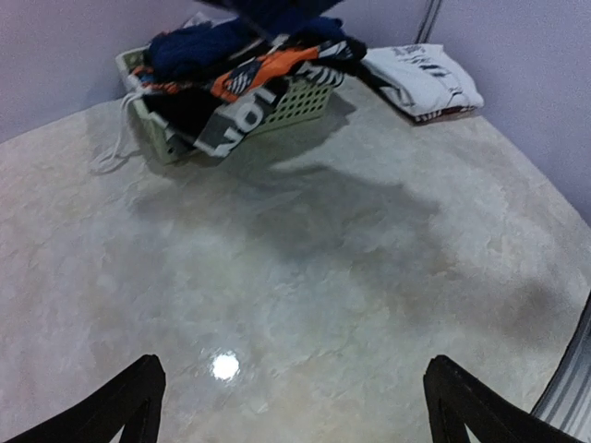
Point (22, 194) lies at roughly 310 mm from the camera.
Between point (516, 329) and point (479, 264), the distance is 99 mm.
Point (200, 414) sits 217 mm from the camera.
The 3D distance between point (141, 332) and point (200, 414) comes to 91 mm.
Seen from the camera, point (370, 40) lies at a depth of 677 mm.
